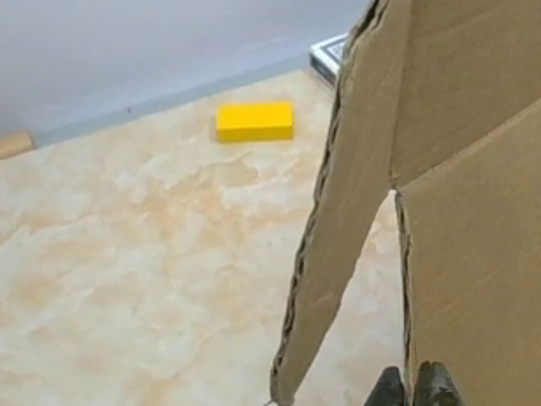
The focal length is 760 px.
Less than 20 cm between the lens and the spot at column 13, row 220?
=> No
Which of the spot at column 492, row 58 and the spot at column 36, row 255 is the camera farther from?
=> The spot at column 36, row 255 is deeper.
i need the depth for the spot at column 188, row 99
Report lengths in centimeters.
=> 57.6 cm, roughly.
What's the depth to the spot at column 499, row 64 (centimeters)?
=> I'd estimate 13.5 cm.
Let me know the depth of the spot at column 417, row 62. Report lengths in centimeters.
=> That's 12.0 cm.
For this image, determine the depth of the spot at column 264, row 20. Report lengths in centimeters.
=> Approximately 58.4 cm.
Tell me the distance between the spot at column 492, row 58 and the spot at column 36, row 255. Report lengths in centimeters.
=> The distance is about 38.9 cm.
